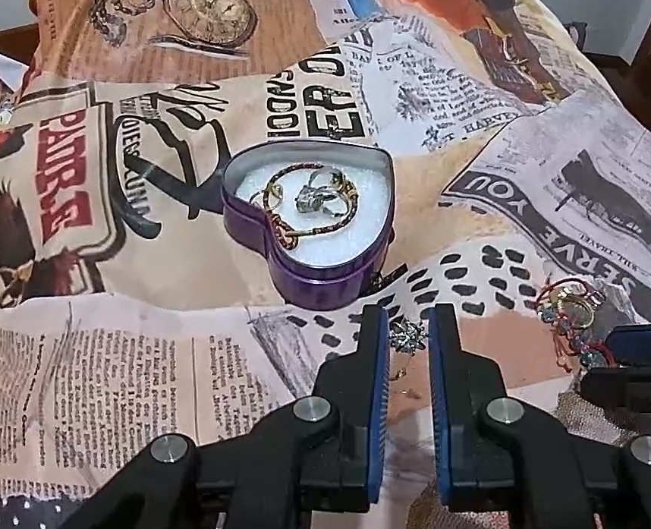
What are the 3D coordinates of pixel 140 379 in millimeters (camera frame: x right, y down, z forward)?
(-85, 54, 197)

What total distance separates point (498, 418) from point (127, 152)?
0.918 ft

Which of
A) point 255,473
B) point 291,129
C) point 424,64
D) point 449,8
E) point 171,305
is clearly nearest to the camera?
point 255,473

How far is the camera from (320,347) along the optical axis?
229 mm

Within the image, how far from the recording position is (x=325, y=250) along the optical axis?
240 millimetres

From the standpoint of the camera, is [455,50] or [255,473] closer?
[255,473]

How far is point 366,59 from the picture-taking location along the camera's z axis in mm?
408

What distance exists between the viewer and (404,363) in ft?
0.65

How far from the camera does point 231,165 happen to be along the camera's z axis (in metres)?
0.26

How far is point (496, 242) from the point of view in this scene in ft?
0.77

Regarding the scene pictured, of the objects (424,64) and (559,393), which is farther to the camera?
(424,64)

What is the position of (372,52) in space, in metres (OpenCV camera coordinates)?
(0.041, -0.204, 0.417)

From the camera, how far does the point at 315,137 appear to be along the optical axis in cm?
32.2

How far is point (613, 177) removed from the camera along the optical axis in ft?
1.05

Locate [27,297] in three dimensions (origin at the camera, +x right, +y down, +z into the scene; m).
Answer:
(-0.167, 0.024, 0.221)

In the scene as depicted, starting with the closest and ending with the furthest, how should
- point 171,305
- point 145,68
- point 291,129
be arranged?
point 171,305 < point 291,129 < point 145,68

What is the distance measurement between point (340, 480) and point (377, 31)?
18.19 inches

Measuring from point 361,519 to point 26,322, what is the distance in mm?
192

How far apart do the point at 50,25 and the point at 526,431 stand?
1.954 feet

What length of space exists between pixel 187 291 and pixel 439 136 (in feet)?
0.70

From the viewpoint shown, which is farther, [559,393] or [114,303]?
[114,303]

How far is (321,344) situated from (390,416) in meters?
0.06

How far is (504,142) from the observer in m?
0.30
